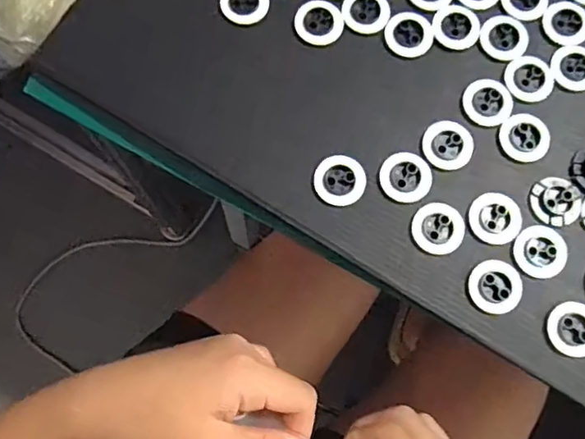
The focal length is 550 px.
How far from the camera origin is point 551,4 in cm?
33.3

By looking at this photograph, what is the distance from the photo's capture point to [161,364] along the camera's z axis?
10.41 inches

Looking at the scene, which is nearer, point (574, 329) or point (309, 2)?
point (574, 329)

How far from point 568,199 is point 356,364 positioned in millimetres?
293

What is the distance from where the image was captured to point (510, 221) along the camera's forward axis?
0.998 feet

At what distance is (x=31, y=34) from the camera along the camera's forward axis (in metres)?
0.325

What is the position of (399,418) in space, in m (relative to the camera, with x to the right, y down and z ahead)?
(0.053, 0.099, 0.271)

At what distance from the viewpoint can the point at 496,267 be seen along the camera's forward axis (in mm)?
297

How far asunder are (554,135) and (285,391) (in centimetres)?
20.8

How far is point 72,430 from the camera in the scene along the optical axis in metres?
0.256

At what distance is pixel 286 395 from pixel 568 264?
16.8 centimetres

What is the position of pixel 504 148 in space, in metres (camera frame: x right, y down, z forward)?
(0.120, -0.040, 0.314)

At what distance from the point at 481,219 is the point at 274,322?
0.854 feet

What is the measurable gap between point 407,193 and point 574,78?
0.122 metres

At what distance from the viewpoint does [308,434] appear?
272mm

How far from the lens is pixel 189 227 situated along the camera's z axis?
3.473 ft

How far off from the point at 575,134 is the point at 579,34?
0.203 feet

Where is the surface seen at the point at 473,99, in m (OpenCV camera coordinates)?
(0.103, -0.068, 0.318)

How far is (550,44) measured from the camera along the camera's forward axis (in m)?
0.329
